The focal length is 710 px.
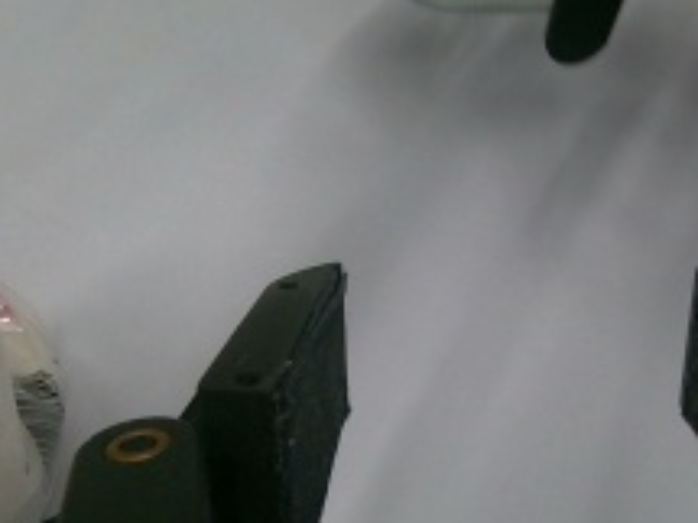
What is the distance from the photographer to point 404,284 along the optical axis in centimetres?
20.8

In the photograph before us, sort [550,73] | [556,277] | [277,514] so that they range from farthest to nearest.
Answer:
[550,73]
[556,277]
[277,514]

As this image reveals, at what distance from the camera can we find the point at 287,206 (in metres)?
0.216

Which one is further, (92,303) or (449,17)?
(449,17)

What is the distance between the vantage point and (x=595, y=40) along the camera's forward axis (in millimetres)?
165

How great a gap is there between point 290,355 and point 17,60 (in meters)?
0.186

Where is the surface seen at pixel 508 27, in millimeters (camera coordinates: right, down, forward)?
(61, -88, 267)

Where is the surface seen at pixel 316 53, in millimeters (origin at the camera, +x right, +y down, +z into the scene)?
(-10, -70, 246)

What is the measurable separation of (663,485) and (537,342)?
0.055 metres

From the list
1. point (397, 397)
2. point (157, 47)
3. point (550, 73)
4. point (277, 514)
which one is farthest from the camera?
point (550, 73)

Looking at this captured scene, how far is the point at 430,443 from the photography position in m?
0.186

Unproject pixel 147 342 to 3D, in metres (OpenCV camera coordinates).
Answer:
(-0.051, 0.021, 0.190)

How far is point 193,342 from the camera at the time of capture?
192 millimetres

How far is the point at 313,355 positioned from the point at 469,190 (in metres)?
0.153

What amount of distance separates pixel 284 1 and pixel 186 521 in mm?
225

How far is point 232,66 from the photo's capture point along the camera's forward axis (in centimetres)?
23.8

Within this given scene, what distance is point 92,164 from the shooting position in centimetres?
21.3

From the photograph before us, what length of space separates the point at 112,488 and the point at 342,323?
0.044m

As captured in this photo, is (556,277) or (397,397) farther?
(556,277)

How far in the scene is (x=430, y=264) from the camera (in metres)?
0.213

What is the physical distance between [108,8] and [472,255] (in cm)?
14.0

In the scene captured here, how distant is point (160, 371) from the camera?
0.612ft

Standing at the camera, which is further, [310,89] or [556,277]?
[310,89]
